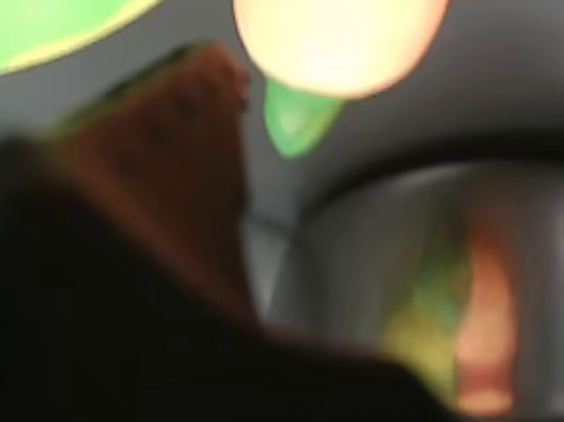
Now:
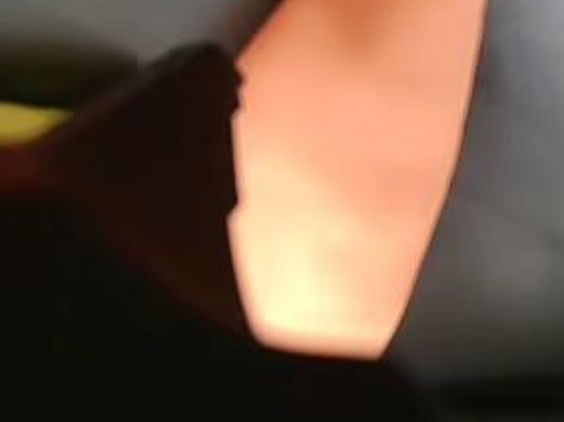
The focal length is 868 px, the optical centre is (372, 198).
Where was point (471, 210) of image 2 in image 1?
out of view
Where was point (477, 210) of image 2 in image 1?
out of view
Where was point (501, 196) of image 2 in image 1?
out of view
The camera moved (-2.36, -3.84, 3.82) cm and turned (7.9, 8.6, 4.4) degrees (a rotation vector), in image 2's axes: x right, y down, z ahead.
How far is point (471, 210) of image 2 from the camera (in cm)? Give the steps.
In image 1: out of view, so can't triangulate
Estimated depth ≈ 18.4 cm
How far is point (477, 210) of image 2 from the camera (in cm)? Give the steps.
In image 1: out of view, so can't triangulate
Estimated depth ≈ 18.4 cm
